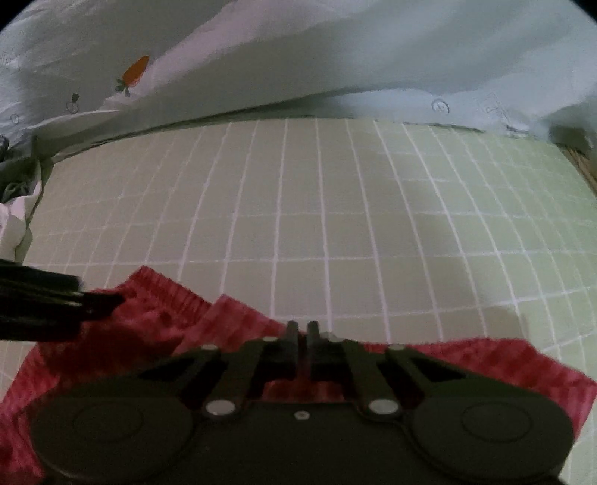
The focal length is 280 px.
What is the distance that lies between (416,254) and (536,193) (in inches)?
8.97

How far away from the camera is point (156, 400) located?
0.051m

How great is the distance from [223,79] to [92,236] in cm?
25.4

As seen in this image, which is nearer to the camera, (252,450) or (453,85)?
(252,450)

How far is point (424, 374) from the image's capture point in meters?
0.071

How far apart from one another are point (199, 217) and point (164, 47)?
24.5 centimetres

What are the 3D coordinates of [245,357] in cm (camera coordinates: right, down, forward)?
(-1.9, 3.1, 7.8)

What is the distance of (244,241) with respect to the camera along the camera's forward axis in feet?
0.739

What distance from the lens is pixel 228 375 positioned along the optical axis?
0.218ft

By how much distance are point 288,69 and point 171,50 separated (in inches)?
6.23

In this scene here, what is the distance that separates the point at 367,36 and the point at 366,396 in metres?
0.352

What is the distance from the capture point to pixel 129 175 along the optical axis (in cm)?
29.7

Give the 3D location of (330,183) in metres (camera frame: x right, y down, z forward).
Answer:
(0.023, -0.070, 0.264)

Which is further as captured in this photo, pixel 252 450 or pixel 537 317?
pixel 537 317

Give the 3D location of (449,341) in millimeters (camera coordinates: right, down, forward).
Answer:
(98, 60, 165)

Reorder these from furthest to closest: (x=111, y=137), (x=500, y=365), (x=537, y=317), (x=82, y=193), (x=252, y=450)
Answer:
(x=111, y=137)
(x=82, y=193)
(x=537, y=317)
(x=500, y=365)
(x=252, y=450)

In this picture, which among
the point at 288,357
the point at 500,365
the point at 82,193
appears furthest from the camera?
the point at 82,193

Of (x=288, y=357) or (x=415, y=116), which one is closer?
(x=288, y=357)

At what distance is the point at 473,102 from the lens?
0.316 meters

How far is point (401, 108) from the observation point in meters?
0.336

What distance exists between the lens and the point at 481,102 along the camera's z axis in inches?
12.33

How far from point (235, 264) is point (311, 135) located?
0.199 metres

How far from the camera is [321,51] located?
0.268 m
